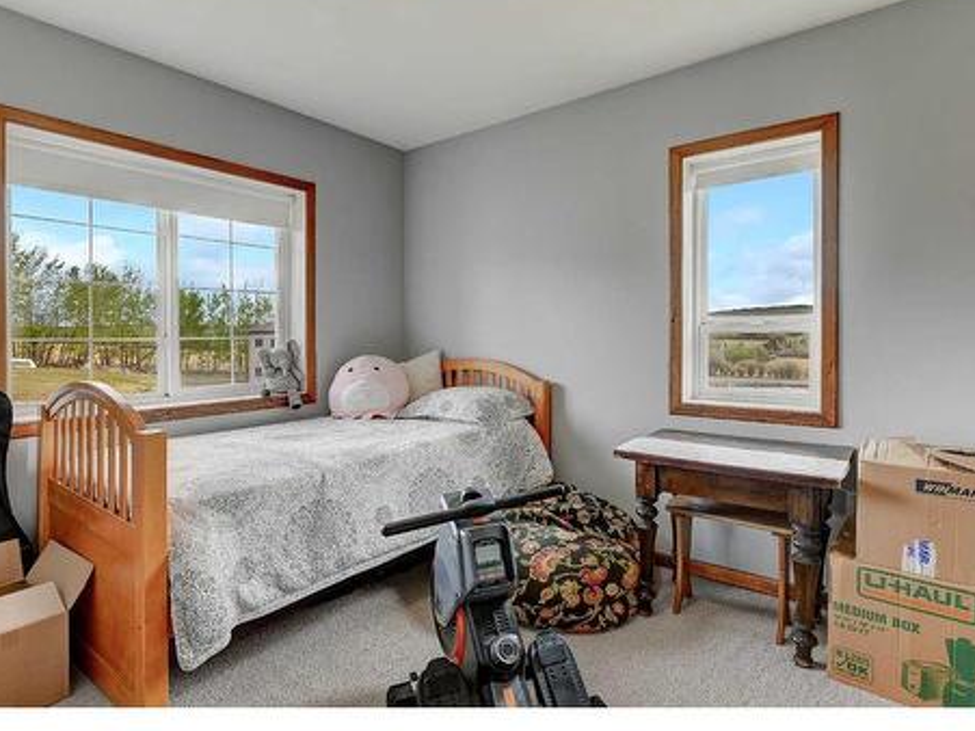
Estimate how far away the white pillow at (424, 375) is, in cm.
362.1
